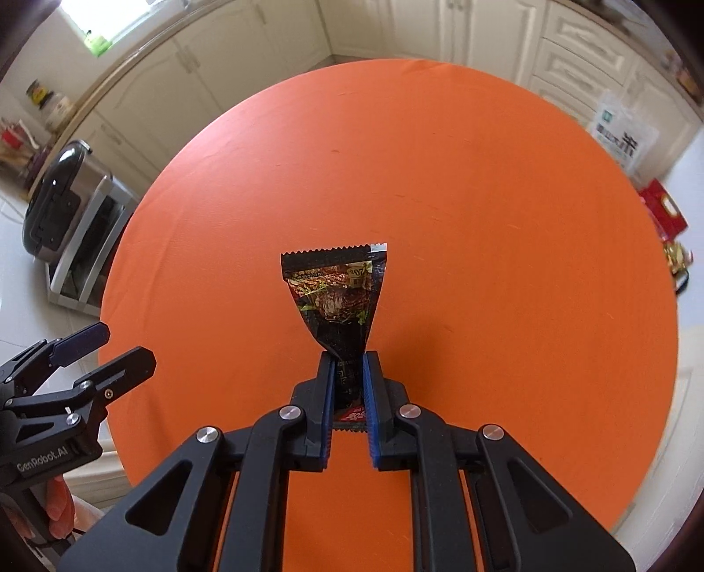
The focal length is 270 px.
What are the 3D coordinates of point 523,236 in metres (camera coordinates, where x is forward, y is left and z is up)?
(0.143, -0.111, 0.033)

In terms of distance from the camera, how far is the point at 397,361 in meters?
0.137

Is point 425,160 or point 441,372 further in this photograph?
point 425,160

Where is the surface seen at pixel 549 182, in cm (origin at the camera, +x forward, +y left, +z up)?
(14.9, -15.1, 7.9)

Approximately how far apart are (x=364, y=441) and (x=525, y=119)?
0.281 meters

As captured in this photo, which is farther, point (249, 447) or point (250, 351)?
point (250, 351)

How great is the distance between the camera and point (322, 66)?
136.6 centimetres

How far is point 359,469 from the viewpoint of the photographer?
0.397 feet

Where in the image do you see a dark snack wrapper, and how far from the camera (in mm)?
(336,299), 102 mm

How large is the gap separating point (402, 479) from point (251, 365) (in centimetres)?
10.8

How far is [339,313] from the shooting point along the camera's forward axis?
0.104 meters

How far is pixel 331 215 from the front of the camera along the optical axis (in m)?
0.170

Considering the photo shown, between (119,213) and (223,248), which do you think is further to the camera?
(119,213)

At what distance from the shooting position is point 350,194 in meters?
0.172

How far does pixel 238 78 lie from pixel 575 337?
166.8 cm

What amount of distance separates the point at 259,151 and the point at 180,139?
1332 mm

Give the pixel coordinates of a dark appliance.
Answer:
(57,203)

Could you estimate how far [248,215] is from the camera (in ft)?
0.602

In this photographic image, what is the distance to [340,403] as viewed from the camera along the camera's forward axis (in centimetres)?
11.0
